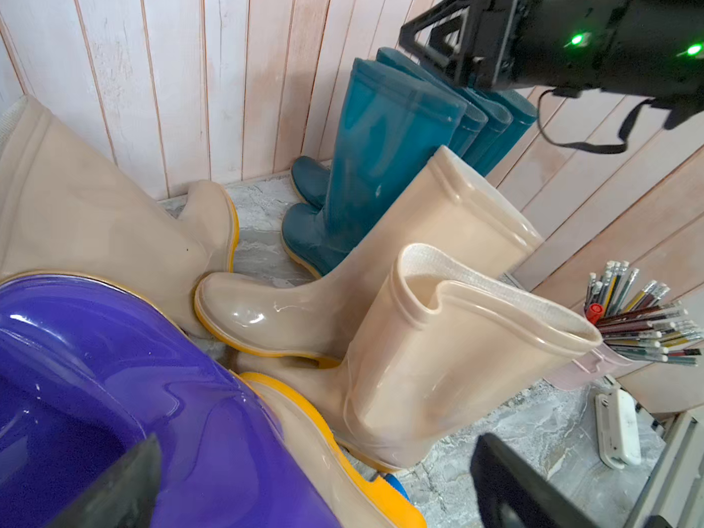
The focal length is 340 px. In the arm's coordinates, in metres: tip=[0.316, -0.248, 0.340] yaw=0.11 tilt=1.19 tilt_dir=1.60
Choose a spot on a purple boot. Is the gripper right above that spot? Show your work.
Purple boot: at (60, 347)
Spot straight below the gripper: (269, 508)
Offset right in the image ≈ -0.138 m
Offset up in the image ≈ 0.075 m
Image right, in the arm's axes = (cos(yaw), sin(yaw)) = (cos(0.11), sin(0.11)) = (0.994, 0.110)
Image up, in the arm's axes = (-sin(yaw), cos(yaw)) = (-0.110, 0.994)
Move = offset right × image right + offset up × image up = -0.138 × (0.994, 0.110) + 0.075 × (-0.110, 0.994) = (-0.145, 0.059) m
Target = tip + move = (0.316, -0.248) + (-0.145, 0.059) = (0.171, -0.189) m
Length of the move = √((-0.145)² + 0.059²) = 0.157 m
Lined up (within 0.02 m)? 0.157 ≥ 0.02, so no
